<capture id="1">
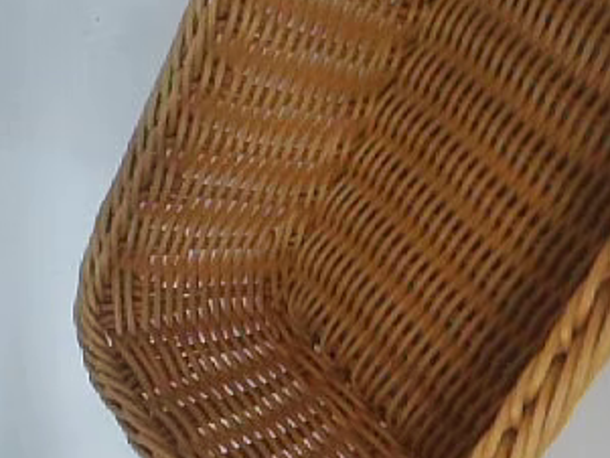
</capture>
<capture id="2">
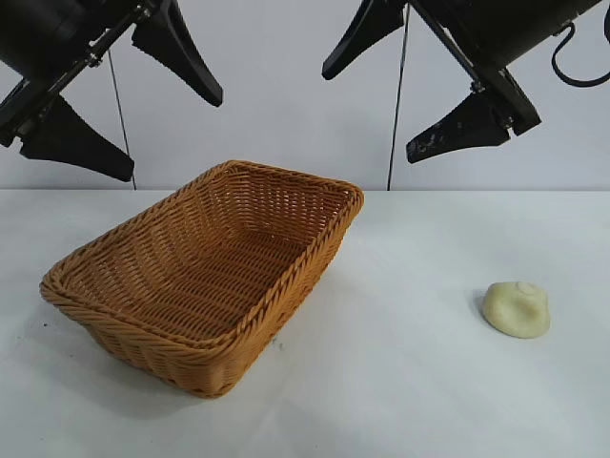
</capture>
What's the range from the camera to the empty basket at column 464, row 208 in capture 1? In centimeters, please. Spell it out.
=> thirty-five centimetres
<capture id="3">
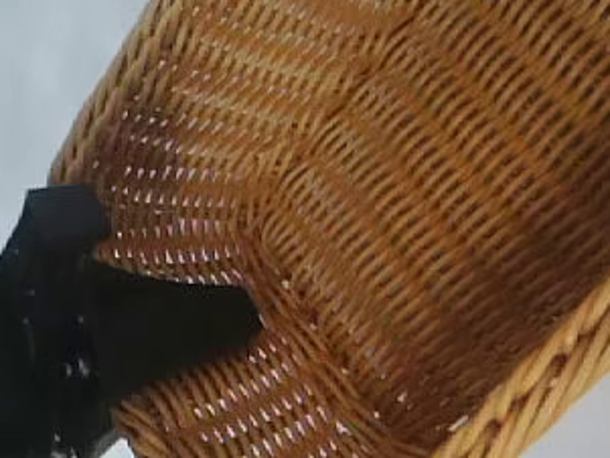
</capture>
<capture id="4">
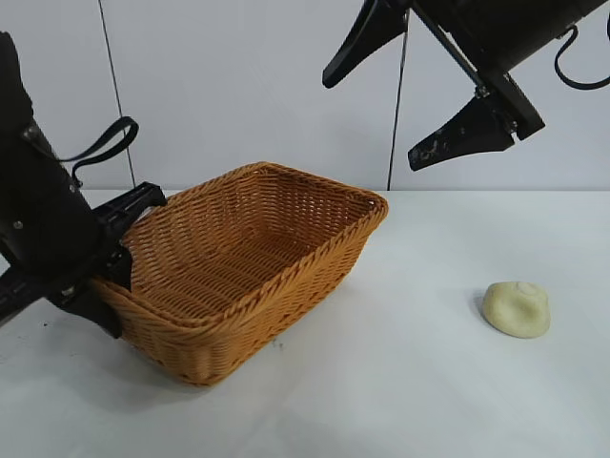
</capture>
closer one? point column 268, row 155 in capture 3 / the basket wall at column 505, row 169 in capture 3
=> the basket wall at column 505, row 169 in capture 3
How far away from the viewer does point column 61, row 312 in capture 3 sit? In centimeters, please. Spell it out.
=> thirty-one centimetres
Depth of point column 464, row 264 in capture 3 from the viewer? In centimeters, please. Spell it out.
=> thirty-five centimetres
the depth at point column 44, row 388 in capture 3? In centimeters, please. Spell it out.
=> thirty-one centimetres
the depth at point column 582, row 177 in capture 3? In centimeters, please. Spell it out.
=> thirty-two centimetres
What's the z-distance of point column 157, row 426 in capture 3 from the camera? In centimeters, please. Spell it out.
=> thirty-three centimetres
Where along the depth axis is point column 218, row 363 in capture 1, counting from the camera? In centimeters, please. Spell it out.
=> thirty-eight centimetres
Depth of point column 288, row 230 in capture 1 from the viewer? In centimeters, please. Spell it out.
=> forty-one centimetres
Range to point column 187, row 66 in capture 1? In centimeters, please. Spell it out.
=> thirty-four centimetres
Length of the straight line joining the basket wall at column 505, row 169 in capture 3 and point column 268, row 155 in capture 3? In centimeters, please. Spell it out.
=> ten centimetres
